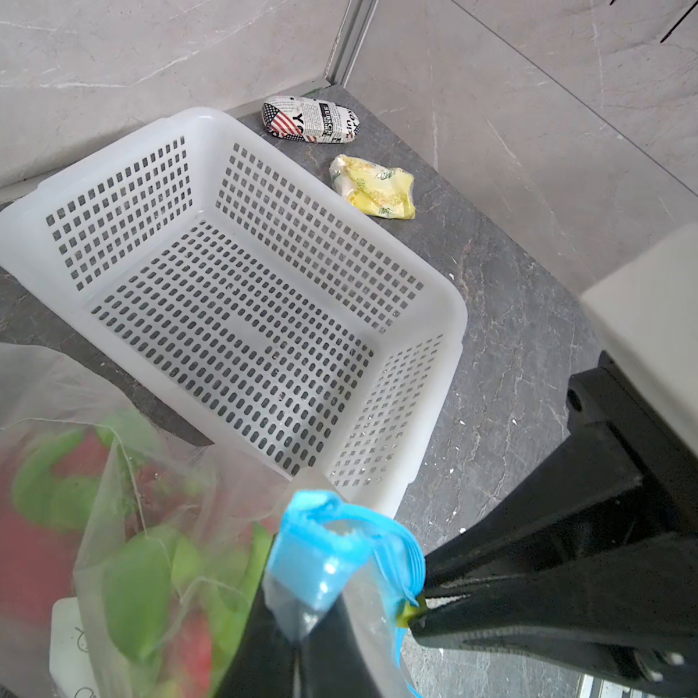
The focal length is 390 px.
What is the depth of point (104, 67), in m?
0.43
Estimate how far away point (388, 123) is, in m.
0.79
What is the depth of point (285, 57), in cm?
65.5
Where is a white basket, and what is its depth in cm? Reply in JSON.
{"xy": [223, 274], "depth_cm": 43.8}
